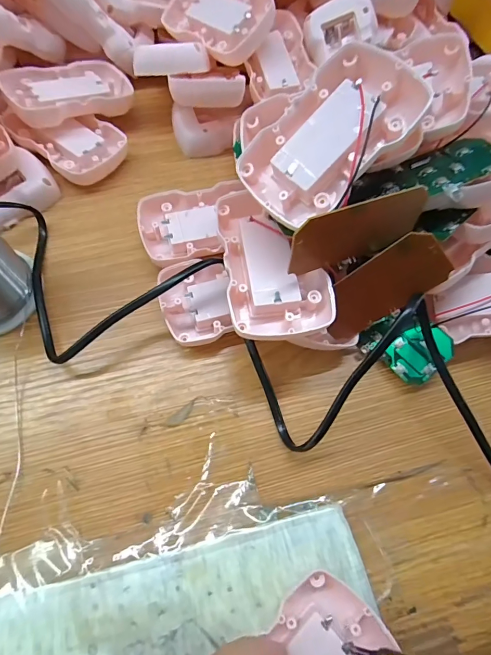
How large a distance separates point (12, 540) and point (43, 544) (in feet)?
0.052

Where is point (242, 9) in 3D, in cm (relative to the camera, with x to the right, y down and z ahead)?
(-0.2, -22.9, 28.0)

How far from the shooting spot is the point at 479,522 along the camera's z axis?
213 mm

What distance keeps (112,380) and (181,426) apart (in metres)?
0.051

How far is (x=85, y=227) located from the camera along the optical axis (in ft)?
0.905

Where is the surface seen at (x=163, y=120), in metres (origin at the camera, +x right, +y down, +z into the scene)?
(-0.069, -0.175, 0.328)

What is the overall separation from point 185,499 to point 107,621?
0.062 metres

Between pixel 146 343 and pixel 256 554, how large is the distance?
13.3 cm

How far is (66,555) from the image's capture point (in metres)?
0.195

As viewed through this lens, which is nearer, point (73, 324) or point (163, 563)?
point (163, 563)

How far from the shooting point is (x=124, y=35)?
0.995ft

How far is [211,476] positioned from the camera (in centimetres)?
21.5

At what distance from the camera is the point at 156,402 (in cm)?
22.8

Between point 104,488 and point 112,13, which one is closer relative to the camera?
point 104,488

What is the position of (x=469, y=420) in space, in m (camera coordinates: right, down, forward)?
(0.122, 0.050, 0.211)

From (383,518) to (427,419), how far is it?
0.064 meters

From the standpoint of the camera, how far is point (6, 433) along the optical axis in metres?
0.218

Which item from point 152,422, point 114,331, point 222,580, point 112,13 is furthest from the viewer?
point 112,13

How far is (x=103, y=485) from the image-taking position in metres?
0.211

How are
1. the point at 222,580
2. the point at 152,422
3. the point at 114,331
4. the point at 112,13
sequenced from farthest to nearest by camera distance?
the point at 112,13
the point at 114,331
the point at 152,422
the point at 222,580

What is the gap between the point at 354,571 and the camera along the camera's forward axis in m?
0.196

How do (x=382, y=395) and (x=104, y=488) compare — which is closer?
(x=104, y=488)

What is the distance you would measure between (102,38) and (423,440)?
36.9 centimetres
